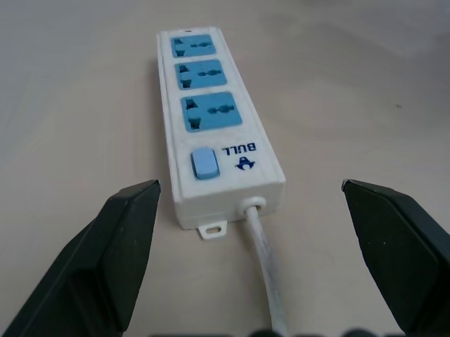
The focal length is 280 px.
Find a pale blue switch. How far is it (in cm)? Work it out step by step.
Pixel: (202, 163)
Opposite edges: (192, 166), (216, 160)
Span in pixels = sqrt((216 - 192)**2 + (166 - 160)**2) = 25 px
Real span ~ 1.3 cm
Distance from the camera = focal length * real span / span in pixels = 280 * 1.3 / 25 = 14.6 cm
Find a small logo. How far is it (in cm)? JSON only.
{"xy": [244, 158], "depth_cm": 14.4}
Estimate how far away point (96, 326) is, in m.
0.063
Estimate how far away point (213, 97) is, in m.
0.175
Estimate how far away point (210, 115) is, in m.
0.165
